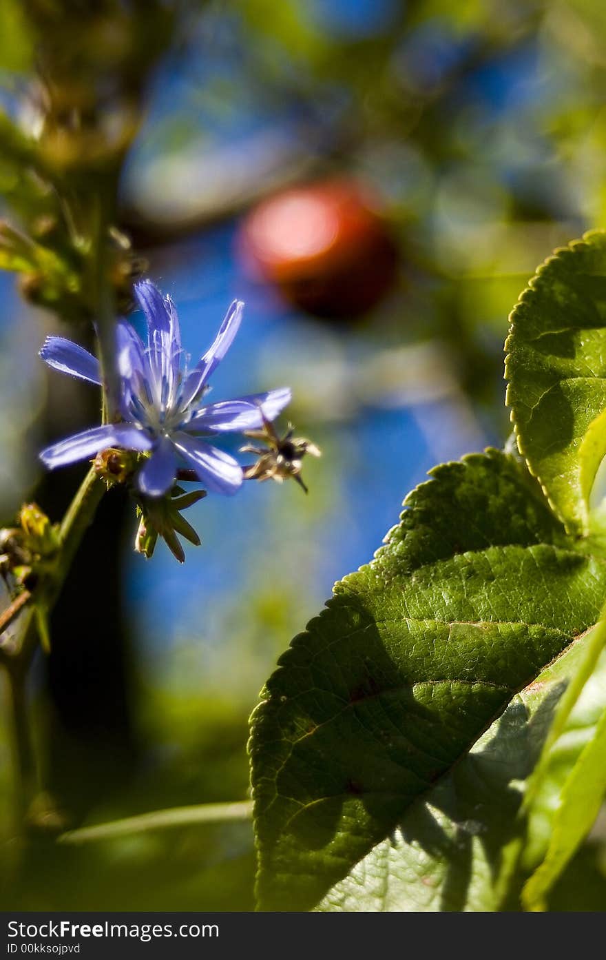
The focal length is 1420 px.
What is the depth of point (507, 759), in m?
0.213
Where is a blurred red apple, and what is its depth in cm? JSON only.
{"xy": [322, 247], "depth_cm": 52.6}
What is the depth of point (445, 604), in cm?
22.4
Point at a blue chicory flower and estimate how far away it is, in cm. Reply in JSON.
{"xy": [163, 401], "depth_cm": 23.0}
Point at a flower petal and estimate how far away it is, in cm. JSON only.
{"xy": [95, 444], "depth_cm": 21.1}
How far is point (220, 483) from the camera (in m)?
0.209
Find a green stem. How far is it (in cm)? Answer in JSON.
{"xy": [162, 822], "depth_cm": 26.6}
